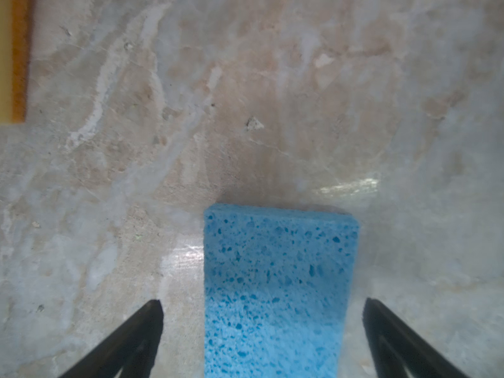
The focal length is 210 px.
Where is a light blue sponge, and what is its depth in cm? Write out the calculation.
Position in the image: (280, 256)
Edges: (205, 291), (349, 291)
Apparent span = 349 - 205 = 144 px
True span ≈ 7.5 cm
Depth = focal length · true span / apparent span = 210 · 7.5 / 144 = 10.9 cm
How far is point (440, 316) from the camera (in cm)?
11.9
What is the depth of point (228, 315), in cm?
11.8
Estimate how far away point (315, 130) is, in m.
0.108
